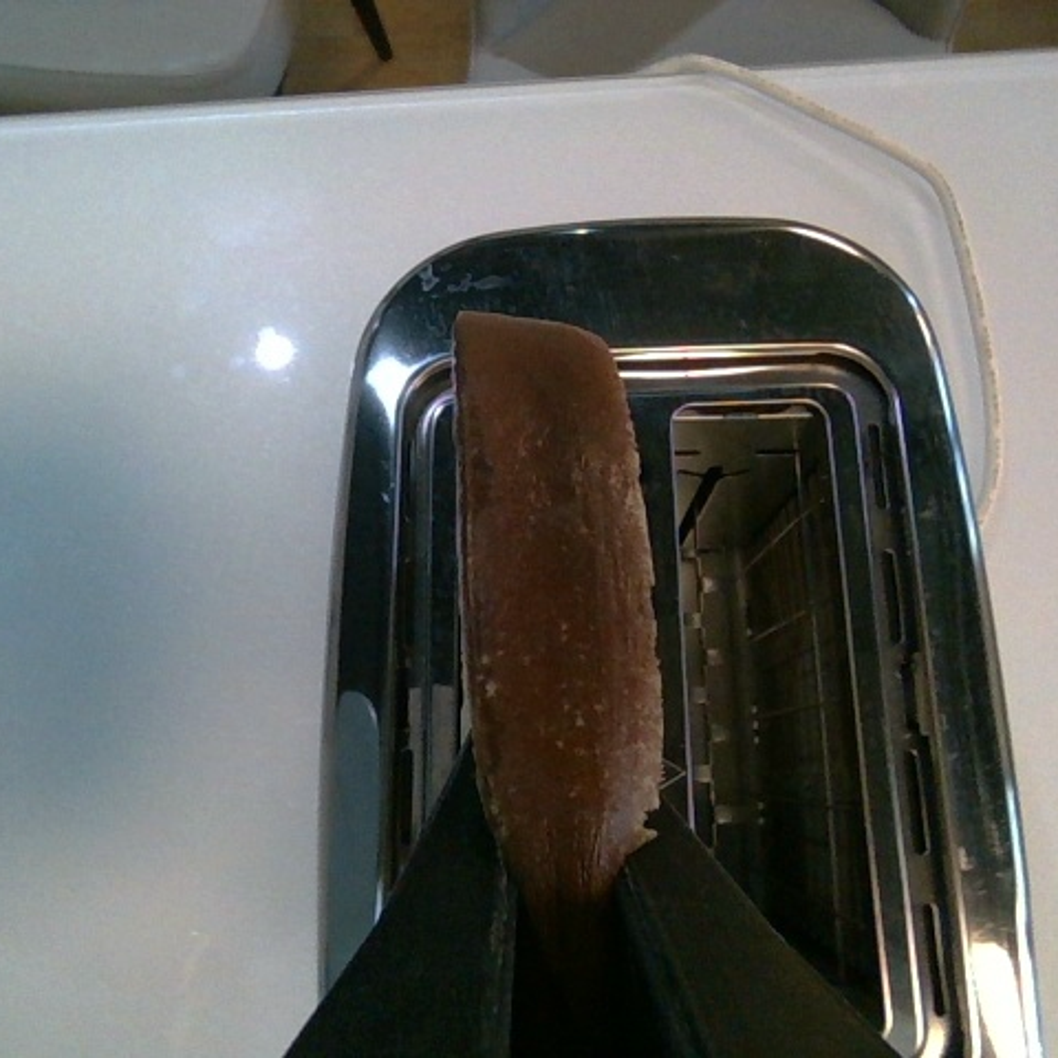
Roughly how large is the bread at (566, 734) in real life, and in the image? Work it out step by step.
Actual span: about 6.7 cm
Opposite edges: (535, 319), (586, 1001)
Apparent span = sqrt((586 - 535)^2 + (1001 - 319)^2) = 684 px
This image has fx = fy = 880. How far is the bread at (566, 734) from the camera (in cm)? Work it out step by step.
Distance = focal length * actual span / apparent span = 880 * 6.7 / 684 = 8.6 cm
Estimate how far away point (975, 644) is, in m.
0.198
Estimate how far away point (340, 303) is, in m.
0.454
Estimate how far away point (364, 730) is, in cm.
20.5
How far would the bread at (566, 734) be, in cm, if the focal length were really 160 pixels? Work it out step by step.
Distance = focal length * actual span / apparent span = 160 * 6.7 / 684 = 1.6 cm
